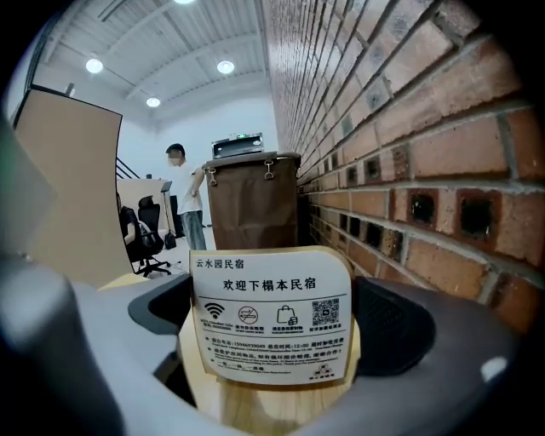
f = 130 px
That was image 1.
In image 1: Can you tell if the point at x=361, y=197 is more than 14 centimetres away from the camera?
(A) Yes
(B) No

(A) Yes

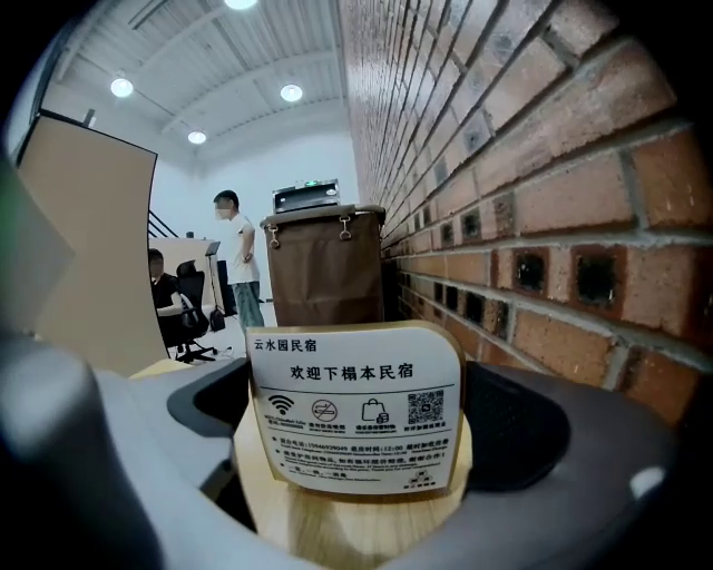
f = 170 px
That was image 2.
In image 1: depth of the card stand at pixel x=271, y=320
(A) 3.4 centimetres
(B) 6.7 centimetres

(B) 6.7 centimetres

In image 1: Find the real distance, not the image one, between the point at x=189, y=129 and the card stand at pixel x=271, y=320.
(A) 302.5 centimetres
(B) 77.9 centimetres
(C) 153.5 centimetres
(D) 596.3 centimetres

(D) 596.3 centimetres

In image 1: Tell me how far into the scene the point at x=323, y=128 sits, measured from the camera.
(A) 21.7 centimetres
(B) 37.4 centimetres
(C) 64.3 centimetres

(B) 37.4 centimetres

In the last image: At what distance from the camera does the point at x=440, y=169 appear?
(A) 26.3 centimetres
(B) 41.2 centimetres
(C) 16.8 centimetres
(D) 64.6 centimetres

(A) 26.3 centimetres

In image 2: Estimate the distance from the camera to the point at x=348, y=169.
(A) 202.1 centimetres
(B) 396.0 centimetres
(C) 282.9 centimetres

(B) 396.0 centimetres

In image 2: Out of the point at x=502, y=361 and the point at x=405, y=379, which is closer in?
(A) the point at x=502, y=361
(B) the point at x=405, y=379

(B) the point at x=405, y=379

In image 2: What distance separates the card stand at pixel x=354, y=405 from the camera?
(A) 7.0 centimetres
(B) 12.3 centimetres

(A) 7.0 centimetres

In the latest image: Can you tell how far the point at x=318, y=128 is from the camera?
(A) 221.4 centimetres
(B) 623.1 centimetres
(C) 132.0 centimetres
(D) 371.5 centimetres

(D) 371.5 centimetres

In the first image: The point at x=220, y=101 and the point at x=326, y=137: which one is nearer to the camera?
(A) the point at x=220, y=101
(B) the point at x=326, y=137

(B) the point at x=326, y=137

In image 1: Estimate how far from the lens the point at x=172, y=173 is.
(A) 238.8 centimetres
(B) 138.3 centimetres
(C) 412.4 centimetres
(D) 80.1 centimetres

(C) 412.4 centimetres

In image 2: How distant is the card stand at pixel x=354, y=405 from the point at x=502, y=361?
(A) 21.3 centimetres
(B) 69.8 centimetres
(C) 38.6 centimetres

(A) 21.3 centimetres

